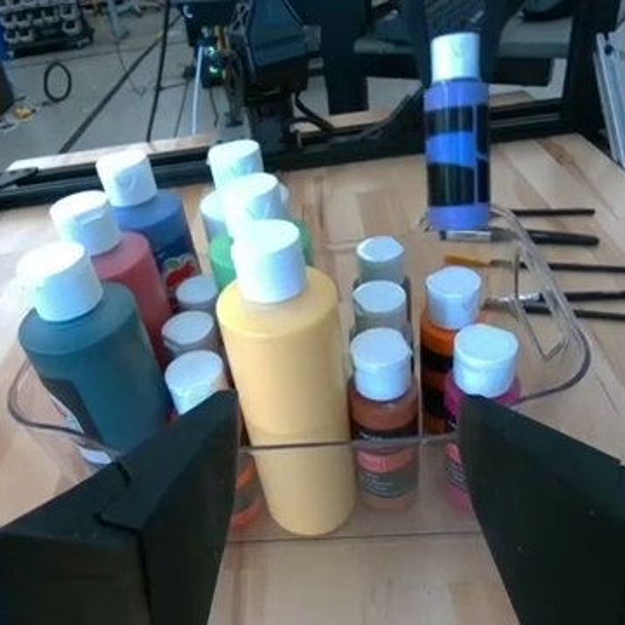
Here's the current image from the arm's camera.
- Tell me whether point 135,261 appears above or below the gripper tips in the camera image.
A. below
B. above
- B
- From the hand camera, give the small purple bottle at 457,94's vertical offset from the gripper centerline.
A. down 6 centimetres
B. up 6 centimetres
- B
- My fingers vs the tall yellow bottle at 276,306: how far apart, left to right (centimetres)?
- left 2 centimetres
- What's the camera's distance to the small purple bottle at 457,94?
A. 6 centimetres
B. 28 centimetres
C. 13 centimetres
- B
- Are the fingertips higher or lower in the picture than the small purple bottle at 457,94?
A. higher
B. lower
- B
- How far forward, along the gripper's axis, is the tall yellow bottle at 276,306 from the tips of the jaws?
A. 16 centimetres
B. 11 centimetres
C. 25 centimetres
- B
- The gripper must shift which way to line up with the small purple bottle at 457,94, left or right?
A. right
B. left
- A
